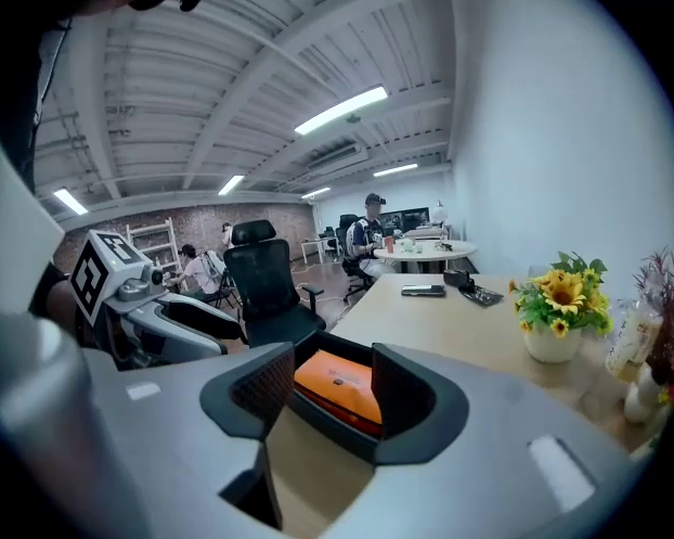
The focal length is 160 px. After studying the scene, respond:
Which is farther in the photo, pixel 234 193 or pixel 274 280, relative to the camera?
pixel 234 193

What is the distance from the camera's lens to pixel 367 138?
9.911ft

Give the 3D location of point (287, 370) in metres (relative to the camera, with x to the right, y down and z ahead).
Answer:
(-0.029, 0.060, 0.087)

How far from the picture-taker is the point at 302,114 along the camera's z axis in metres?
1.979

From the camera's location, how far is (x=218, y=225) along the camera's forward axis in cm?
392.8

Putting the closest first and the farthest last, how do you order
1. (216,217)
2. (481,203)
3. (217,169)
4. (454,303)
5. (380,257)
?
(454,303) → (380,257) → (481,203) → (217,169) → (216,217)

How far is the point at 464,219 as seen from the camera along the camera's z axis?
3.072 m

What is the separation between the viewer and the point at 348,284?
3019mm

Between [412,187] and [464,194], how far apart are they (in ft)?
6.610

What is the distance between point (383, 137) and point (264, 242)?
12.195ft

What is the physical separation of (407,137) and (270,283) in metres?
4.345

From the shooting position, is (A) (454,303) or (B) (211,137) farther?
(B) (211,137)

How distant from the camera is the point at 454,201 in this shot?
3.817 m

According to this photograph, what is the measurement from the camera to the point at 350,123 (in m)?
1.779

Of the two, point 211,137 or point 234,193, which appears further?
point 234,193

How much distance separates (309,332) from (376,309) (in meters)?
0.587

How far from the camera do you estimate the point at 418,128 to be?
266.2 cm

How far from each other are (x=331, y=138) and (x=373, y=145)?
1639mm

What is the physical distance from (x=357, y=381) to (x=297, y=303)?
4.077ft

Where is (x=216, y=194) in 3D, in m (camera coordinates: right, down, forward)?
(-3.299, -2.023, 3.584)

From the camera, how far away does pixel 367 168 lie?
4474 mm

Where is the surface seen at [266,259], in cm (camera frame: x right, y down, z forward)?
(-56.0, -7.5, 122.4)

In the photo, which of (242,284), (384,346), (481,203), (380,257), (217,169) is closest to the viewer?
(384,346)
